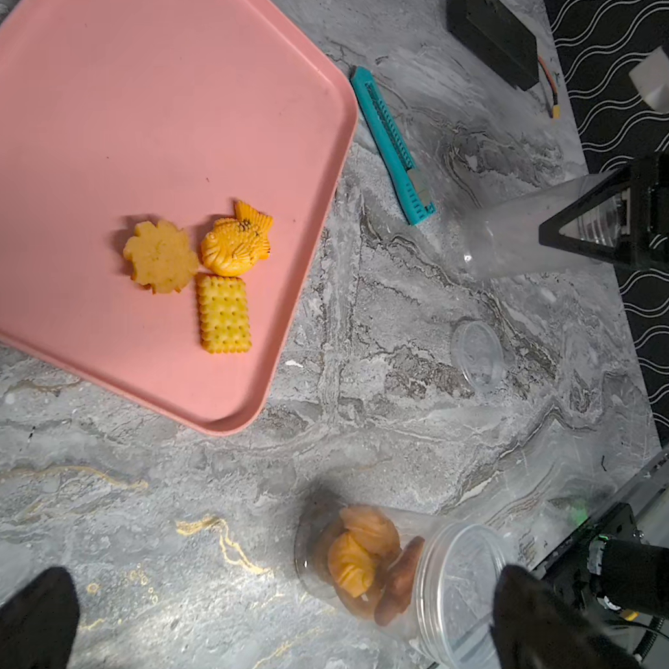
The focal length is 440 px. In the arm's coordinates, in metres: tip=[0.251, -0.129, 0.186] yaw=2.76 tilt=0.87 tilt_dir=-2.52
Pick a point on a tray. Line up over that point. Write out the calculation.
Tray: pixel (80, 116)
Spot straight below the gripper: (120, 516)
Error right in the image ≈ -0.041 m
Error up in the image ≈ 0.212 m
Image right, in the arm's axes = (cos(yaw), sin(yaw)) = (cos(2.76), sin(2.76)) = (-0.928, 0.372)
Image up, in the arm's axes = (-sin(yaw), cos(yaw)) = (-0.372, -0.928)
Move = error right × image right + error up × image up = -0.041 × (-0.928, 0.372) + 0.212 × (-0.372, -0.928) = (-0.041, -0.212) m
Target = tip + move = (0.251, -0.129) + (-0.041, -0.212) = (0.210, -0.341) m
Distance to move = √((-0.041)² + (-0.212)²) = 0.216 m
Lined up before the move (within 0.02 m)? 0.216 ≥ 0.02, so no
